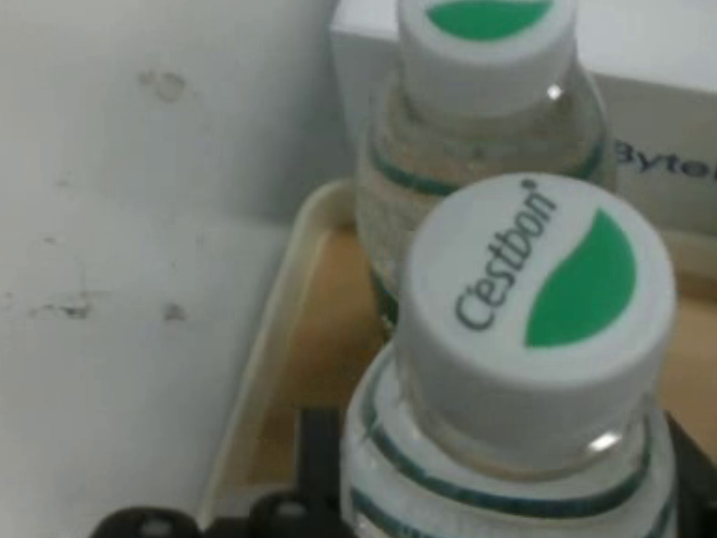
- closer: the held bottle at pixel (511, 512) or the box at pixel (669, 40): held bottle
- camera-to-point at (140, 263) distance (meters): 0.395
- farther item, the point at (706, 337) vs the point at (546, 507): point at (706, 337)
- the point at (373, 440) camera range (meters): 0.152
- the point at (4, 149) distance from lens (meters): 0.420
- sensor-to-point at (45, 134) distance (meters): 0.422
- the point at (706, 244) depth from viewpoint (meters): 0.366
